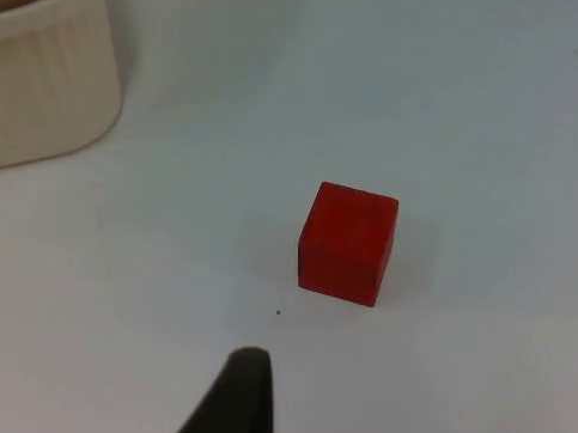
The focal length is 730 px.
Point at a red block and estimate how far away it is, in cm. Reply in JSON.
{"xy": [348, 243], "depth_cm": 41.0}
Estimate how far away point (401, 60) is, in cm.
59.6
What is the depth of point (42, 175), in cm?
51.5
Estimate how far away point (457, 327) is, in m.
0.430
